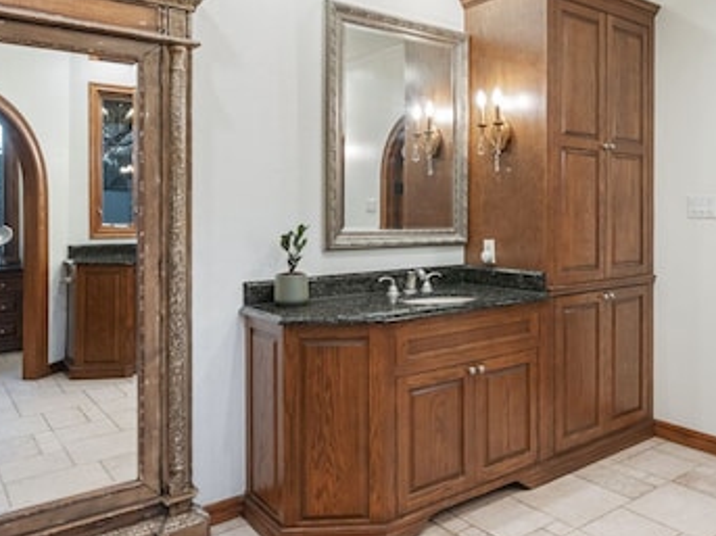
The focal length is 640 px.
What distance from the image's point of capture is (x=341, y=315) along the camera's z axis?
276cm

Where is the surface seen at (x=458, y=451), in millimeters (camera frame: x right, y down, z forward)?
(477, 835, 2991)

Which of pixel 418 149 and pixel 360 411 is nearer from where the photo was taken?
pixel 360 411

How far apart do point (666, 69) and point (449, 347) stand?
226 centimetres

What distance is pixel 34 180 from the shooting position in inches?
107

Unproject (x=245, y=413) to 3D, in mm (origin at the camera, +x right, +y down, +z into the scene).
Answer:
(-492, 666, 3195)

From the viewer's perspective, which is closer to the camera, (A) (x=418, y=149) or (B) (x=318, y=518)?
(B) (x=318, y=518)

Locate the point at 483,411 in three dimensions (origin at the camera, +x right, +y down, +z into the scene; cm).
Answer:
(61, 68, 305)

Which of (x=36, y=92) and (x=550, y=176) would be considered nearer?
(x=36, y=92)

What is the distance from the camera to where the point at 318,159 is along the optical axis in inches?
128

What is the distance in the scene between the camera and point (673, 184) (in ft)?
11.9

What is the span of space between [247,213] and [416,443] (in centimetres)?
130

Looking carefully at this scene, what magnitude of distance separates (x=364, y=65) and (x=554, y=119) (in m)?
1.05

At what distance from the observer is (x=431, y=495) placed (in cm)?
292

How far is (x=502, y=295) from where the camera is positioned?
10.8 ft

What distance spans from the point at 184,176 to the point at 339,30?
1.09 meters

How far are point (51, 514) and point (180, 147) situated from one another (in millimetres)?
1485

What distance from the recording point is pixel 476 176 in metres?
3.68

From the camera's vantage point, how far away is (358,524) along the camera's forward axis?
9.23 ft

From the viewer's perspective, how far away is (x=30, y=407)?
276 cm

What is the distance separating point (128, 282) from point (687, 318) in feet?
9.87
